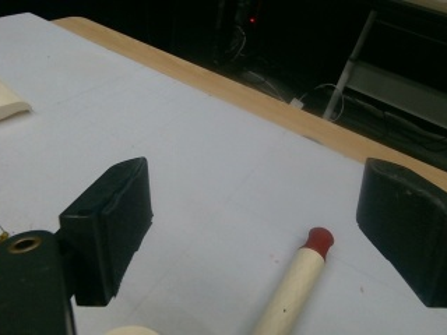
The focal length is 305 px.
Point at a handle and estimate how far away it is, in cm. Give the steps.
Location: (293, 284)
Edges: (283, 278), (308, 292)
Span in pixels = √((308 − 283)² + (292 − 278)²) = 29 px
Physical span ≈ 2.1 cm
Depth = focal length × physical span / span in pixels = 305 × 2.1 / 29 = 22.1 cm
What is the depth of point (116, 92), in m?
0.396
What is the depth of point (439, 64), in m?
1.336
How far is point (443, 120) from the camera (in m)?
1.442
